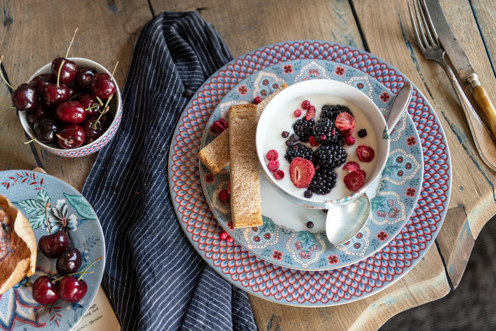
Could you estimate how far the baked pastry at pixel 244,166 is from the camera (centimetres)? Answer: About 54.2 cm.
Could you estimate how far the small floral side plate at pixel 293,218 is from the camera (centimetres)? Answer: About 55.1 cm.
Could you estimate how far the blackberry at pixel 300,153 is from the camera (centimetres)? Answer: About 52.2 cm.
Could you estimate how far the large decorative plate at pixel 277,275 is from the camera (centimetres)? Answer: About 54.6 cm.
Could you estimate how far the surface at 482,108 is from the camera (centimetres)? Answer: About 59.4 cm.
